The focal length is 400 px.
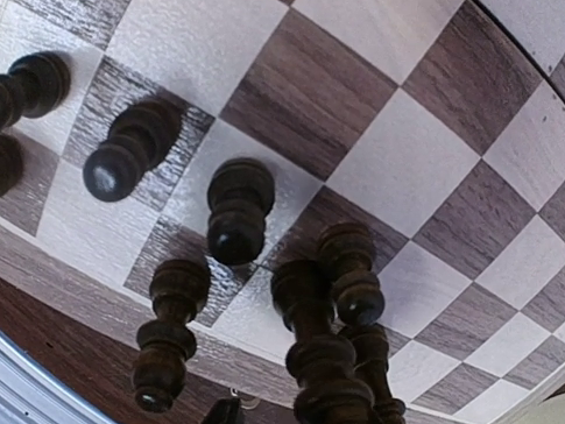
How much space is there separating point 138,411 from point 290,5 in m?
0.20

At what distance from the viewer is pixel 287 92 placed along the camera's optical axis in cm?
8.5

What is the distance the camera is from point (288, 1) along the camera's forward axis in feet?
0.25

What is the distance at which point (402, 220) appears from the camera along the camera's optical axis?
10.3 cm

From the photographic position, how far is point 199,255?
106 mm

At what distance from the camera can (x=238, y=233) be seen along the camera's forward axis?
0.07 meters

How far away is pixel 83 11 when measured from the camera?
73 mm

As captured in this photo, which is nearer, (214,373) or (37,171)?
(37,171)

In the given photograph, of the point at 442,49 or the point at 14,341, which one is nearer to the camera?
the point at 442,49

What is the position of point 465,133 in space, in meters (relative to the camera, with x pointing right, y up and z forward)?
(0.046, 0.020, 0.091)

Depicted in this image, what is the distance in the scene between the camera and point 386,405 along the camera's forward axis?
9.4 centimetres

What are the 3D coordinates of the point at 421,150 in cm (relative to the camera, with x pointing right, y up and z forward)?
(3.4, 1.5, 9.3)

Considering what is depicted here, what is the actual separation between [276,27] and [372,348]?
92mm

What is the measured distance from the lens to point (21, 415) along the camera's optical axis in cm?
18.8

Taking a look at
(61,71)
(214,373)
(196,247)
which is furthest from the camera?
(214,373)

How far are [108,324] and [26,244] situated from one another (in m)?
0.04

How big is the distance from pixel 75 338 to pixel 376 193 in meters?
0.14

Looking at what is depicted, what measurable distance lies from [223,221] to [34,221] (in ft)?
0.22

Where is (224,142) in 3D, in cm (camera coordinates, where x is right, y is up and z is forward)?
(-1.4, 1.6, 9.1)

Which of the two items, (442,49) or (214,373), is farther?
(214,373)

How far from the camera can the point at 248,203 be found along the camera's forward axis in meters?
0.08

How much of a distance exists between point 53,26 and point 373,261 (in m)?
0.10

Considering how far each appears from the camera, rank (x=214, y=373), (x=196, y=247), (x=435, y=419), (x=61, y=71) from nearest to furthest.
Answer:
(x=61, y=71)
(x=196, y=247)
(x=214, y=373)
(x=435, y=419)
